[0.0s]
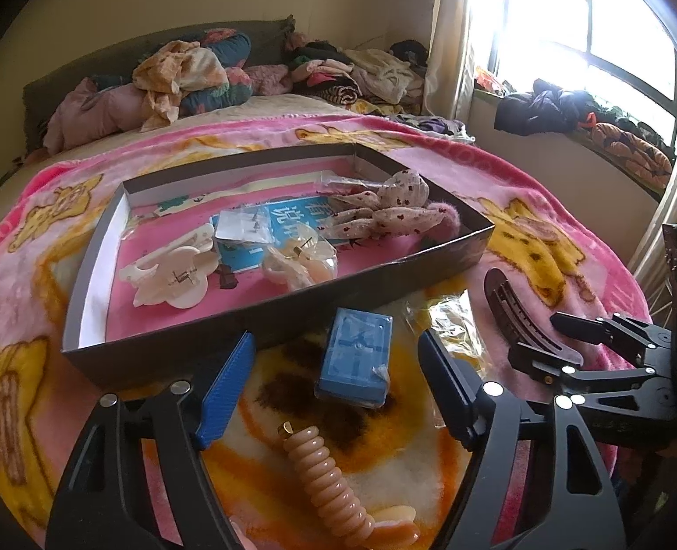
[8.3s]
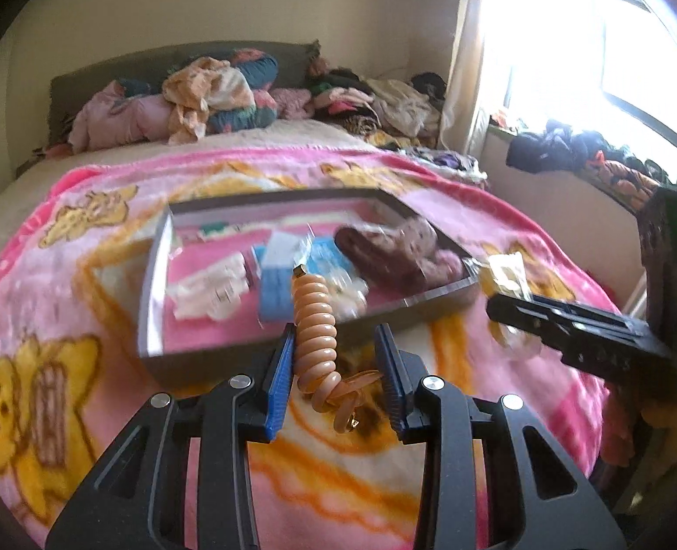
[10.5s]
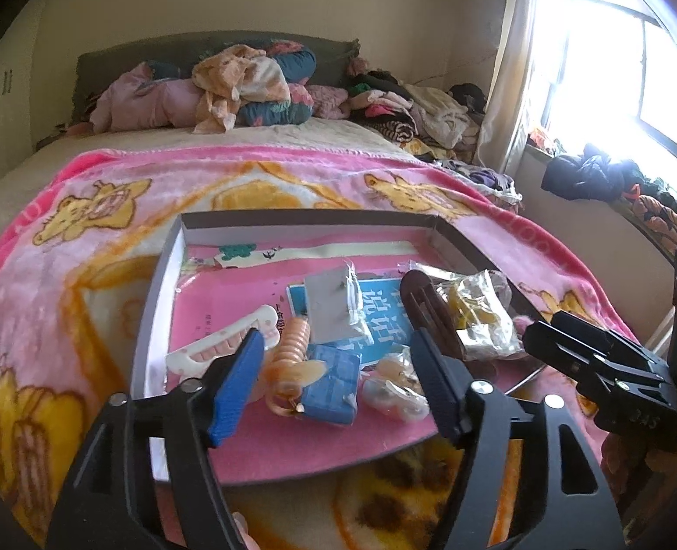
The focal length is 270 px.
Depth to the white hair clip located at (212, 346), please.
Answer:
13.6 cm
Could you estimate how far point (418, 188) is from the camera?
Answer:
53.4 cm
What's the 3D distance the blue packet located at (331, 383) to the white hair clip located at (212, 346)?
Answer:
6.9 cm
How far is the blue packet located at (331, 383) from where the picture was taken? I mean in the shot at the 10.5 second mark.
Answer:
13.4 cm
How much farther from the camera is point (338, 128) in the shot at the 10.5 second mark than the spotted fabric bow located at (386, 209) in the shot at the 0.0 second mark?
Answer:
88.6 cm
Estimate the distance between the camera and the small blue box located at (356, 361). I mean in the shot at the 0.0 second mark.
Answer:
11.3 cm
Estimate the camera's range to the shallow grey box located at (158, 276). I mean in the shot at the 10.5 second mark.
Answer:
16.0 cm
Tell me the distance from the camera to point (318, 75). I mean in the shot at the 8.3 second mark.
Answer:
153.2 cm
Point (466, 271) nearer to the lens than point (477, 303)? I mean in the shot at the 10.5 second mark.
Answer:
no
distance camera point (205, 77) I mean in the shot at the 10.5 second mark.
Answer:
75.8 cm
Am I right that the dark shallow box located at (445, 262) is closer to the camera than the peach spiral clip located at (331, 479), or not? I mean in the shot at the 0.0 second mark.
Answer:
no
